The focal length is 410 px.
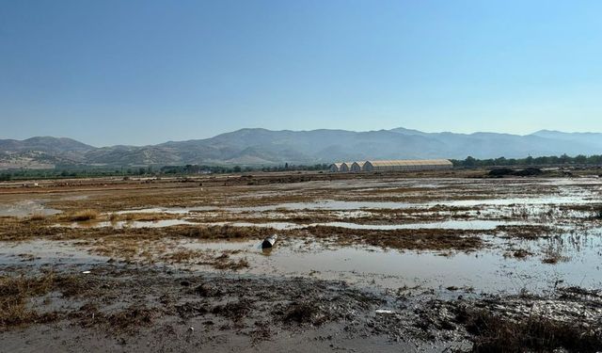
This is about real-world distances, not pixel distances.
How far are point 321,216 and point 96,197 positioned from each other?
42264 millimetres

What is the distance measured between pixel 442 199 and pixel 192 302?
32079 mm

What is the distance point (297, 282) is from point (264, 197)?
37.2m

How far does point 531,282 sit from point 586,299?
1641 mm

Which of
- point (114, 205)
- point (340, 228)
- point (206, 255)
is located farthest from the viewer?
point (114, 205)

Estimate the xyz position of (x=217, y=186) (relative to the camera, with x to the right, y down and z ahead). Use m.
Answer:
(-15.76, 1.96, 77.31)

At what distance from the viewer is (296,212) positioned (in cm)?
3180

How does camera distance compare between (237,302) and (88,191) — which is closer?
(237,302)

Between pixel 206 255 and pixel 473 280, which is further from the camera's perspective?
pixel 206 255

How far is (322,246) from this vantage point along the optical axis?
1794cm

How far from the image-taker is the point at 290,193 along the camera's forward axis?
54.7 meters

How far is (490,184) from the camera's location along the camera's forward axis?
2223 inches

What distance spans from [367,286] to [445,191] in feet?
127

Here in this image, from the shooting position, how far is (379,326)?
863cm

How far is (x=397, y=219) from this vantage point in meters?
25.2

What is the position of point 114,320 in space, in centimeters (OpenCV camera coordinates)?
(-427, 329, 934)

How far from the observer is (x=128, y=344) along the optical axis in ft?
26.8

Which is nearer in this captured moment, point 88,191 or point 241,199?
point 241,199

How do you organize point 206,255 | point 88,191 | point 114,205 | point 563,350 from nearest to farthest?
point 563,350
point 206,255
point 114,205
point 88,191

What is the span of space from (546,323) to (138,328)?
8.25 m

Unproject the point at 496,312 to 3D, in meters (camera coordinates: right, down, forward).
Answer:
(4.24, 2.97, 8.88)

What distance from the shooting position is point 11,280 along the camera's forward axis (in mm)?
12734

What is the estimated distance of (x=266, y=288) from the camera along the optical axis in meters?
11.6
